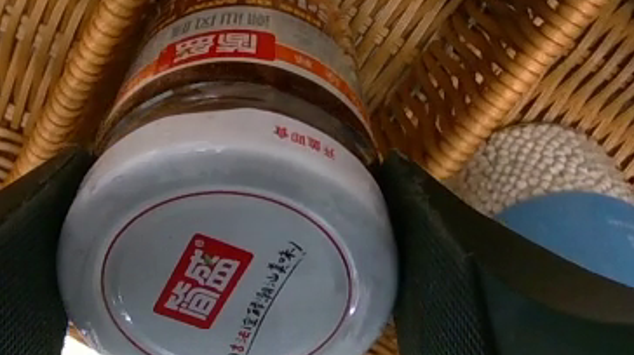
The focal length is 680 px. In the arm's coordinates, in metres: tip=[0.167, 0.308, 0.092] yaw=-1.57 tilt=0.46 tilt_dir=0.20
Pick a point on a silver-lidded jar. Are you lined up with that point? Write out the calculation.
Silver-lidded jar: pixel (225, 263)
Spot straight below the gripper: (236, 164)
Offset right in the picture: about 0.003 m
Offset up in the picture: about 0.004 m
Picture right, in the arm's axes = (cos(yaw), sin(yaw)) = (cos(-1.57), sin(-1.57)) = (0.001, -1.000)
Picture up, in the arm's axes = (-sin(yaw), cos(yaw)) = (1.000, 0.001)
Move = offset right * picture right + offset up * picture up = 0.003 * (0.001, -1.000) + 0.004 * (1.000, 0.001) = (0.004, -0.003) m
Goal = tip + move = (0.167, 0.308) + (0.004, -0.003) = (0.171, 0.305) m
Length of the move = sqrt(0.004^2 + (-0.003)^2) = 0.005 m
Lined up (within 0.02 m)? 0.005 < 0.02, so yes
